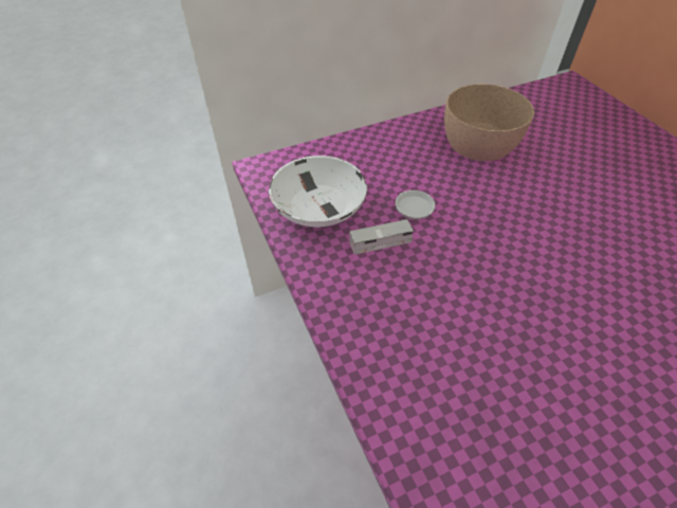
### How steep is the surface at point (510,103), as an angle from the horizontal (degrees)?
85 degrees

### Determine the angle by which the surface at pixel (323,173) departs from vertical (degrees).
46 degrees

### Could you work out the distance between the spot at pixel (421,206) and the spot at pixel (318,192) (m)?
0.227 m

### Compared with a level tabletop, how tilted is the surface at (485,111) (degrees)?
71 degrees

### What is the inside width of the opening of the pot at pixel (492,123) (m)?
0.192 m

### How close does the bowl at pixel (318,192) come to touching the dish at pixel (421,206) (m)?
0.071 m

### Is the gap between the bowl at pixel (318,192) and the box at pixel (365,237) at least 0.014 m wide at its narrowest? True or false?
true

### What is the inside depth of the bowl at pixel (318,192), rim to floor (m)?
0.049 m

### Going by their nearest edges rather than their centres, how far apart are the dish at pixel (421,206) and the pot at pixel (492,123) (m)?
0.168 m

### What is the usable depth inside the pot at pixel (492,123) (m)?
0.093 m

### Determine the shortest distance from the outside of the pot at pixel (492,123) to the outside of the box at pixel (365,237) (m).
0.274 m

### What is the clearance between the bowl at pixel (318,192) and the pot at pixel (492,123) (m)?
0.255 m

